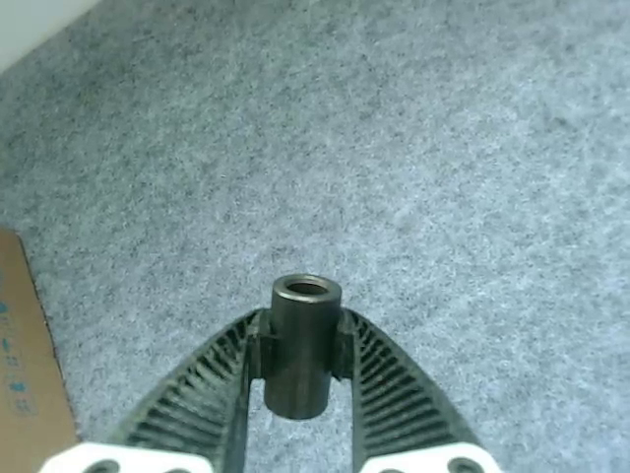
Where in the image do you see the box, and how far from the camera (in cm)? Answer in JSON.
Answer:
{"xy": [30, 373], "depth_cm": 21.0}

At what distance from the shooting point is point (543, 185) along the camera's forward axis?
0.610ft

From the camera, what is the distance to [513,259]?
180mm

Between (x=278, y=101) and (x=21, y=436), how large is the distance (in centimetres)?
19.7

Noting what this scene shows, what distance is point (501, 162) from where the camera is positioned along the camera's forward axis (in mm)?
195

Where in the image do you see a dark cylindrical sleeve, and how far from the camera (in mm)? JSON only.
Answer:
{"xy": [302, 345], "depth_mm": 113}

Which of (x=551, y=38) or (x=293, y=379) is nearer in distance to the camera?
(x=293, y=379)

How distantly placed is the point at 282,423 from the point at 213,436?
0.377 feet

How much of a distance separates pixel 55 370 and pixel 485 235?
0.219 m

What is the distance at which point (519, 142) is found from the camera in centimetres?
19.5

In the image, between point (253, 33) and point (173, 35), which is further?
point (173, 35)

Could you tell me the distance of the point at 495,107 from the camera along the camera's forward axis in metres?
0.203

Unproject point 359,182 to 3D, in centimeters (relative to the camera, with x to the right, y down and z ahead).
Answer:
(1.6, -2.6, 21.2)

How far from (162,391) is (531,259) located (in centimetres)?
14.7

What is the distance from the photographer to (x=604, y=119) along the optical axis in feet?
0.614

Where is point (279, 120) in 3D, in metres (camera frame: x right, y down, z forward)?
(-0.025, -0.062, 0.238)

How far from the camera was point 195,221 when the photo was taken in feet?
0.767

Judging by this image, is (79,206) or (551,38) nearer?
(551,38)

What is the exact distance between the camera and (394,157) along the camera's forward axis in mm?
211
